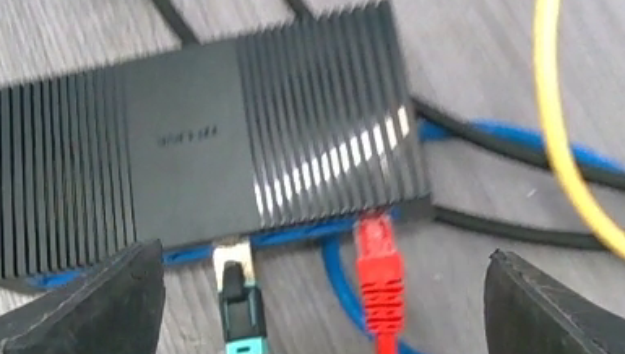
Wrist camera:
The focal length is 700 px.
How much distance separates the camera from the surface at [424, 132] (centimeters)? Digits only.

26

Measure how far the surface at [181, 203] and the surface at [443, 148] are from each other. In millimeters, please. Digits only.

106

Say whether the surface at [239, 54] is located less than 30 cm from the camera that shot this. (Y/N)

Y

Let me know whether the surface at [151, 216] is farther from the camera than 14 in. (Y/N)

N

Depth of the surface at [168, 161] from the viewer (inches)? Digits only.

9

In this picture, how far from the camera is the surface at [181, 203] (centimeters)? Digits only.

21

